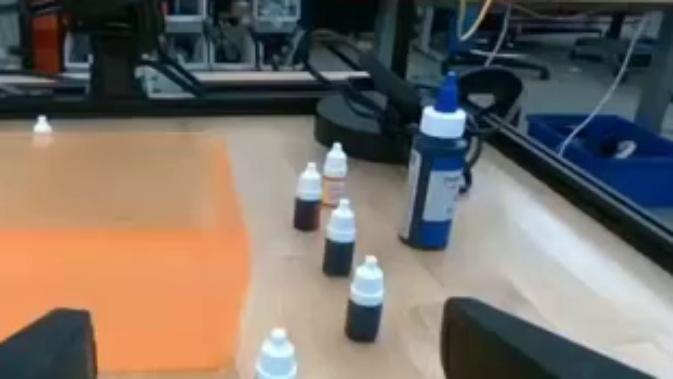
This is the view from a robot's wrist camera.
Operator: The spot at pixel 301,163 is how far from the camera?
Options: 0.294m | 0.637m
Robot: 0.637m
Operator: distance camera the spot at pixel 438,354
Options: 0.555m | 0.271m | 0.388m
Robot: 0.388m
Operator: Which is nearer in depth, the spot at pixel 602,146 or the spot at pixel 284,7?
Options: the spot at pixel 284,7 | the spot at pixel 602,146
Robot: the spot at pixel 284,7
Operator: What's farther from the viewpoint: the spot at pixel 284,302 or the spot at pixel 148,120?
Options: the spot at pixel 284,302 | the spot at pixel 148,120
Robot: the spot at pixel 148,120
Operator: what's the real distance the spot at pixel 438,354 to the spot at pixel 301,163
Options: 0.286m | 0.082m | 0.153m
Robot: 0.286m
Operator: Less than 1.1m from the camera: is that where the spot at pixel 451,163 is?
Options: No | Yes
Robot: Yes
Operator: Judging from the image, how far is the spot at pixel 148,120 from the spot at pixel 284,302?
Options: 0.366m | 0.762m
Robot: 0.366m
